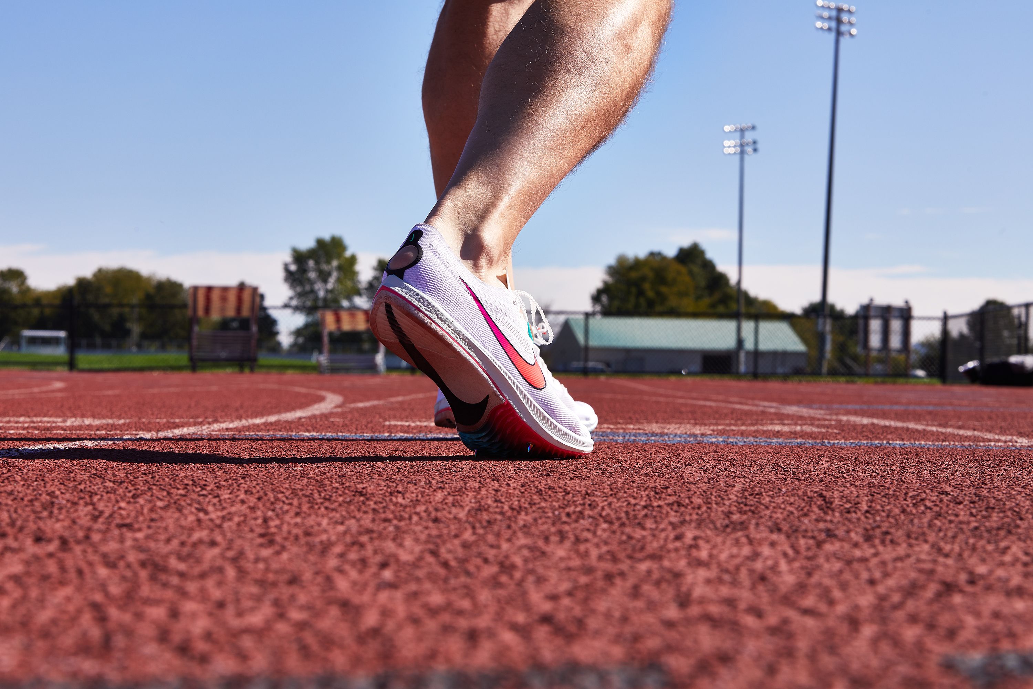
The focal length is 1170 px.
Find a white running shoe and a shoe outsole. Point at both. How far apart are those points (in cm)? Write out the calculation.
White running shoe: at (473, 352), depth: about 120.0 cm
Shoe outsole: at (459, 376), depth: about 120.7 cm
Difference in the image plane: about 2.9 cm
Depth difference = 120.7 - 120.0 = 0.7 cm
Total distance = sqrt(difference in the image plane^2 + depth difference^2) = sqrt(2.9^2 + 0.7^2) = 3.0 cm
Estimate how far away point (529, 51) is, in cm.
121.9
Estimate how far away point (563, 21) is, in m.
1.22
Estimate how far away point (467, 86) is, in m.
1.30
